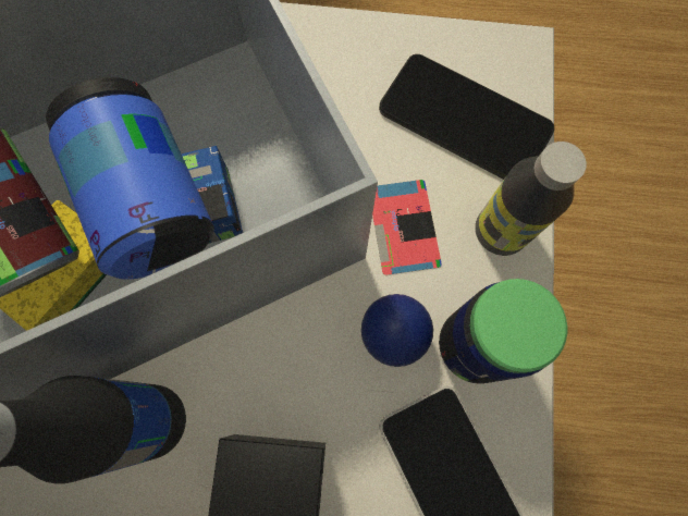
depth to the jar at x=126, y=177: 35.4 centimeters.
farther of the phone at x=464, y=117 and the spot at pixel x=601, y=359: The spot at pixel x=601, y=359.
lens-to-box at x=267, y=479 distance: 37.5 centimeters.
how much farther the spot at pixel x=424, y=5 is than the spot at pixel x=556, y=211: 110.2 centimeters.
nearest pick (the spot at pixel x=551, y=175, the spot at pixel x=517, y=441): The spot at pixel x=551, y=175.
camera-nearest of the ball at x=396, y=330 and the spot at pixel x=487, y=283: The ball at x=396, y=330.
